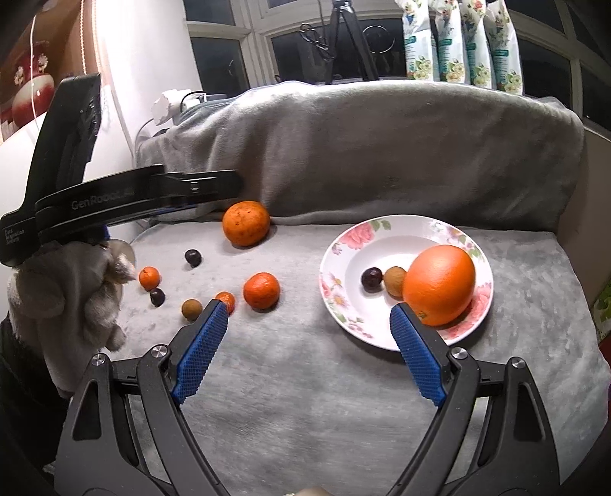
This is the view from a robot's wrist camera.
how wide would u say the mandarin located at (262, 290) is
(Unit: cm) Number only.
4.0
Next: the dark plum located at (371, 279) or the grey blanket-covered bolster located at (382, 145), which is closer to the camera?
dark plum
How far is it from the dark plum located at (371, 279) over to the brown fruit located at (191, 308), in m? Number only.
0.203
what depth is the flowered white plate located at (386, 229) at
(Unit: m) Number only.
0.276
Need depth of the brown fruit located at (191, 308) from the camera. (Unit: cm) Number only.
24.2
